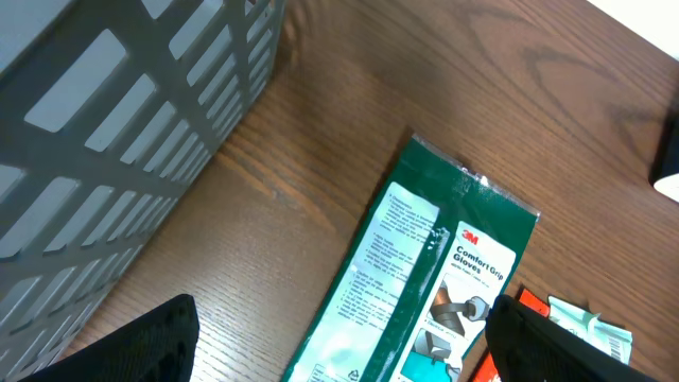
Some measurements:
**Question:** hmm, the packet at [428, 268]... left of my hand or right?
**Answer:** Confirmed: right.

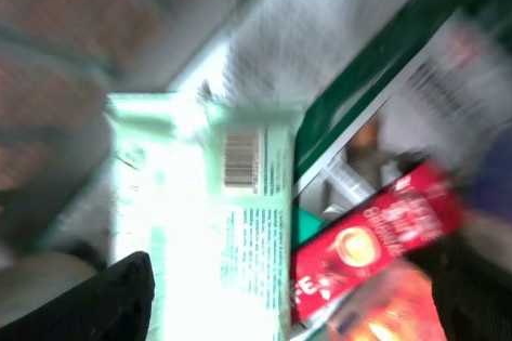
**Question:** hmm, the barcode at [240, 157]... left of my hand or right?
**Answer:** Confirmed: left.

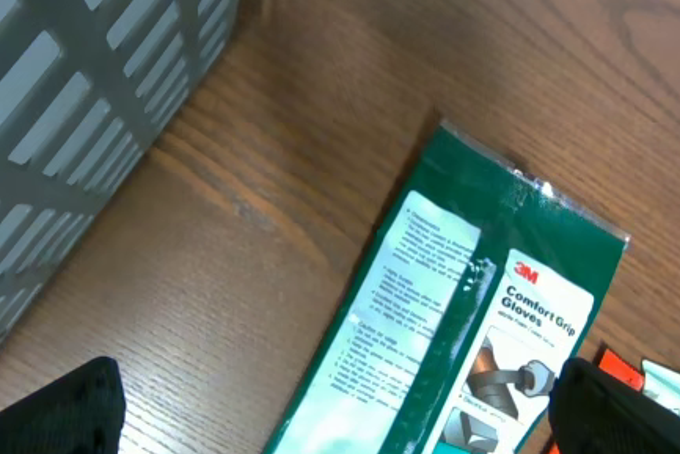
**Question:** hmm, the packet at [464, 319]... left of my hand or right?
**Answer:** Confirmed: right.

